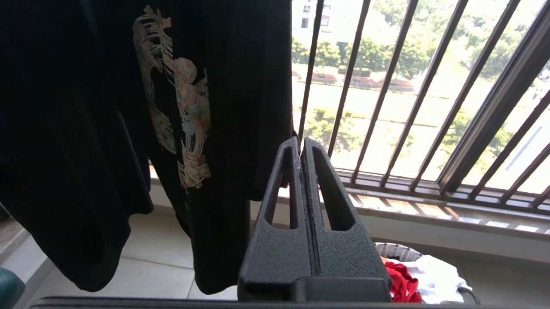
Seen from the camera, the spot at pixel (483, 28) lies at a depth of 78 centimetres.
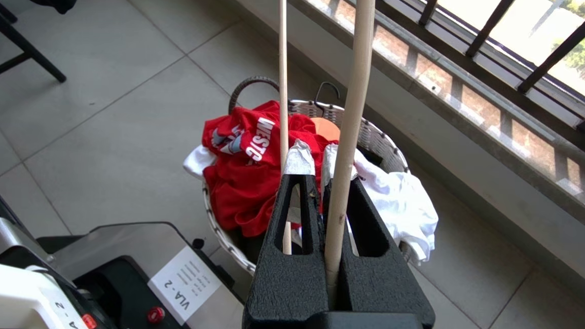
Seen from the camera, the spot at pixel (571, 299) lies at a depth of 80 centimetres.
